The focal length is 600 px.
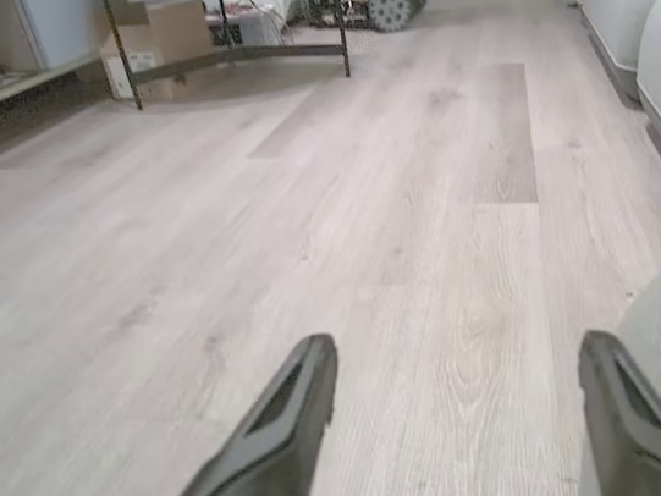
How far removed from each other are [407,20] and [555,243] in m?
2.354

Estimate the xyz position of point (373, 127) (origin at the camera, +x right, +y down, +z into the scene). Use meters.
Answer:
(0.125, -0.341, 1.759)

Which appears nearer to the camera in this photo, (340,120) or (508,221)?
(508,221)

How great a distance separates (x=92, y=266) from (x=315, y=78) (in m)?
1.344

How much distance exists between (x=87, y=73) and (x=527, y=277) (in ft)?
7.512

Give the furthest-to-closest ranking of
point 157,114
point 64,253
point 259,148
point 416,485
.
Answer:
point 157,114
point 259,148
point 64,253
point 416,485

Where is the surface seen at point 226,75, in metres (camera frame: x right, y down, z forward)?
(-0.403, -0.695, 2.601)

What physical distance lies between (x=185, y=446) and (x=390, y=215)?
62.6cm

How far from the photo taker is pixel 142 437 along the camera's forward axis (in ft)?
2.668

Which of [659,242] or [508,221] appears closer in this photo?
[659,242]

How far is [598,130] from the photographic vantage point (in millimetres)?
1498

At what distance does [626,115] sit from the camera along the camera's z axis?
1567 millimetres

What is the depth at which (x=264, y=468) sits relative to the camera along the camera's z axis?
96mm

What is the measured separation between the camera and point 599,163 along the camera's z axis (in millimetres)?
1326

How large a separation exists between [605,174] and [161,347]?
37.11 inches

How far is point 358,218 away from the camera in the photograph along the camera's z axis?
1258 millimetres

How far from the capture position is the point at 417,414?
75.1 centimetres

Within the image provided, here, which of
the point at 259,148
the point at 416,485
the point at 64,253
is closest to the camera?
the point at 416,485

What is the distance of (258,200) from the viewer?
1413mm

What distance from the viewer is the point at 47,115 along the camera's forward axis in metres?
2.393

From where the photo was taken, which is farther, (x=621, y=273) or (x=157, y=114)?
(x=157, y=114)

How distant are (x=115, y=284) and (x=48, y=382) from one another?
0.260 m

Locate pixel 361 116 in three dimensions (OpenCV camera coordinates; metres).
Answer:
(0.096, -0.393, 1.862)
